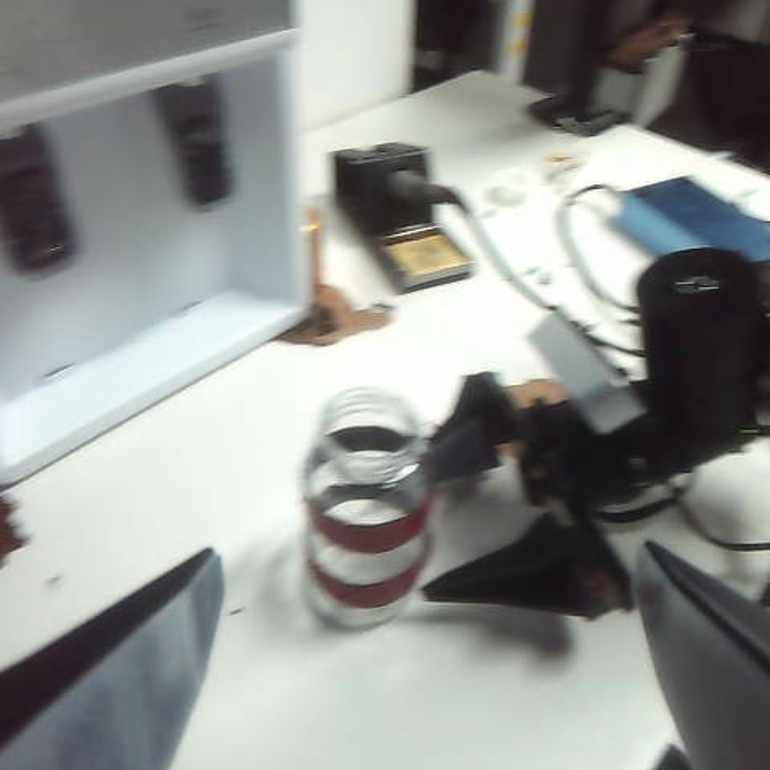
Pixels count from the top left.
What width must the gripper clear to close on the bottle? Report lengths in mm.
57 mm.
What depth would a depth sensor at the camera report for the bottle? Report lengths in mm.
321 mm.
